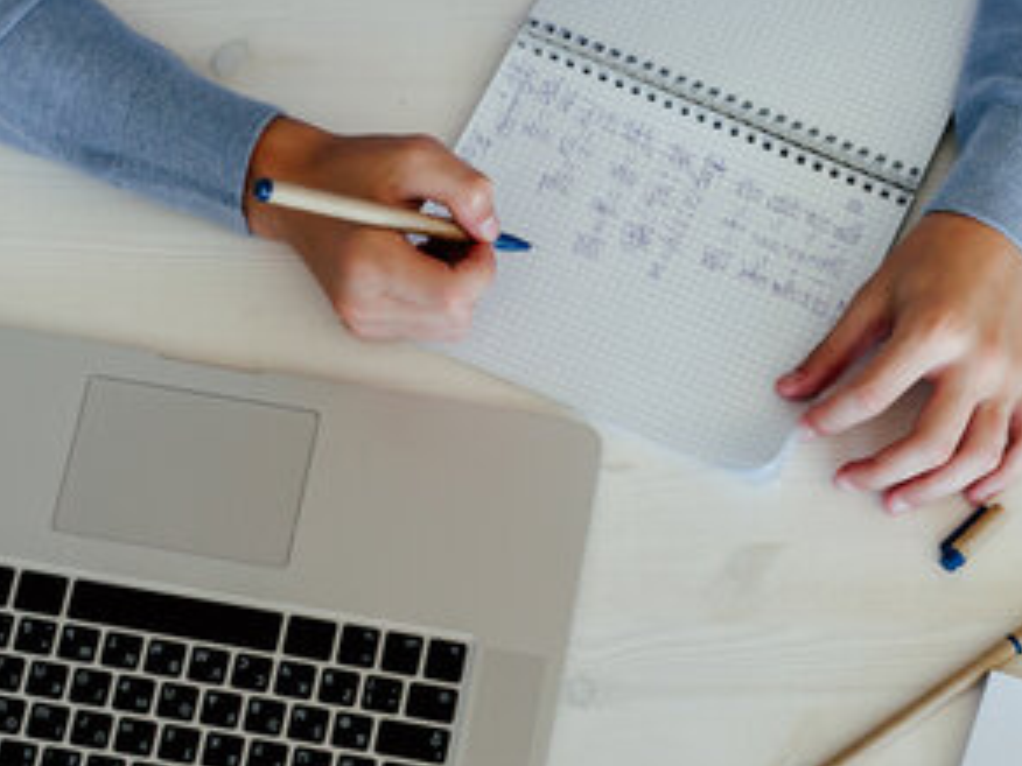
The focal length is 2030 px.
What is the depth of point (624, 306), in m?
0.95
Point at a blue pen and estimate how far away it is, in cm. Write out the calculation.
Pixel: (372, 215)
Endpoints: (253, 187), (530, 246)
Span in the image = sqrt((530 - 253)^2 + (246 - 187)^2) = 283 px
Actual span ≈ 12.3 cm
Distance from the camera = focal length * actual span / span in the image = 2030 * 12.3 / 283 = 88.2 cm
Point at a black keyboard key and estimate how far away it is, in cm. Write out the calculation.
Pixel: (173, 613)
Endpoints: (71, 599), (278, 631)
Span in the image = sqrt((278 - 71)^2 + (631 - 599)^2) = 209 px
Actual span ≈ 9.1 cm
Distance from the camera = focal length * actual span / span in the image = 2030 * 9.1 / 209 = 88.4 cm
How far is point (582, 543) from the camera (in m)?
0.91
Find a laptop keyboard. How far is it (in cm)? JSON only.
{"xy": [131, 708], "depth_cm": 87.1}
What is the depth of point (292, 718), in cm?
87.3
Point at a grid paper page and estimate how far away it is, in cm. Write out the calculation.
Pixel: (659, 260)
Endpoints: (474, 117), (796, 362)
Span in the image = sqrt((796 - 474)^2 + (362 - 117)^2) = 405 px
Actual span ≈ 19.2 cm
Distance from the camera = focal length * actual span / span in the image = 2030 * 19.2 / 405 = 96.2 cm
